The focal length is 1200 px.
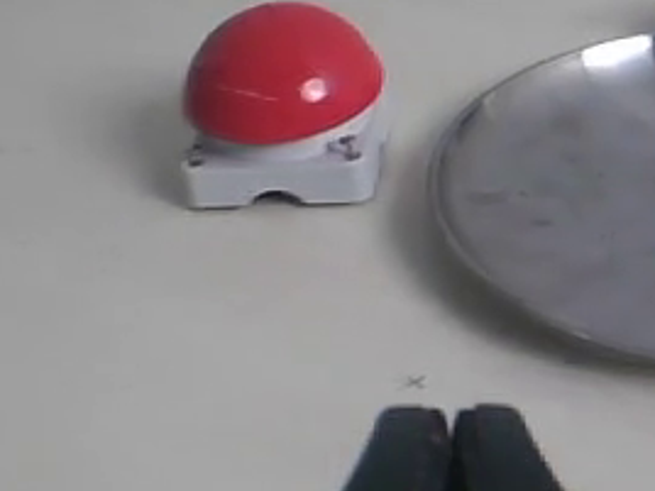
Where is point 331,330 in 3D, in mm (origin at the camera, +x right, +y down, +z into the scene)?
(2, 33, 469)

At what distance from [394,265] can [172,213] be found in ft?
0.385

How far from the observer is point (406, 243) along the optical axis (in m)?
0.509

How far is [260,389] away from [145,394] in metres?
0.043

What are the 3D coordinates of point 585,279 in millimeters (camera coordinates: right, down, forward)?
(100, 14, 464)

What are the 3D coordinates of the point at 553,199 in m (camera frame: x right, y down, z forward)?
(0.097, -0.020, 0.513)

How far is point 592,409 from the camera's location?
41.0 cm

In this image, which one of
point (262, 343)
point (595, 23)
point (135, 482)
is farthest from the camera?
point (595, 23)

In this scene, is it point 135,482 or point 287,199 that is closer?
point 135,482

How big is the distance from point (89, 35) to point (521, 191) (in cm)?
33.4

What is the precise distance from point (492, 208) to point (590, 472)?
0.502 ft

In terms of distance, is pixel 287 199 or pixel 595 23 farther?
pixel 595 23

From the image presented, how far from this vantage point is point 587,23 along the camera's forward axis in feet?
2.149

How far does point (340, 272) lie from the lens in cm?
49.9

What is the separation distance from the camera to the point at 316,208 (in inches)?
21.29

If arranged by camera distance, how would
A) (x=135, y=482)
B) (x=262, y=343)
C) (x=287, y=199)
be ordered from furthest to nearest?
(x=287, y=199) → (x=262, y=343) → (x=135, y=482)

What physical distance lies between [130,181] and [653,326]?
26.8 cm

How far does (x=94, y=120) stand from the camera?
2.117ft

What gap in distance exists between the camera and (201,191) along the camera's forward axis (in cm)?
54.5

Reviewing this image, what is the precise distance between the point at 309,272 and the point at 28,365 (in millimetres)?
114

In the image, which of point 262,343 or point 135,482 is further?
point 262,343

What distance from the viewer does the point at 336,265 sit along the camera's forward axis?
50.4cm

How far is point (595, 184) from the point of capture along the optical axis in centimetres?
51.7
